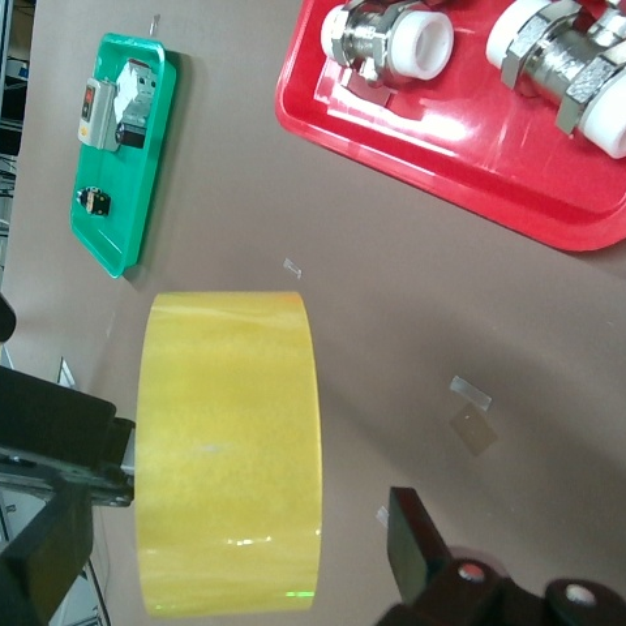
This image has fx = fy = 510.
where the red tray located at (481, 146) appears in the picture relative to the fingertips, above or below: above
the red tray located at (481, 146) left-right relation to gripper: right
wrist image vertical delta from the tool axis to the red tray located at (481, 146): up 0.152 m
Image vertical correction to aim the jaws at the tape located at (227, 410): up
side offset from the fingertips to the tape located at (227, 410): left 0.005 m
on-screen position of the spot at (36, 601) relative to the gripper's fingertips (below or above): below
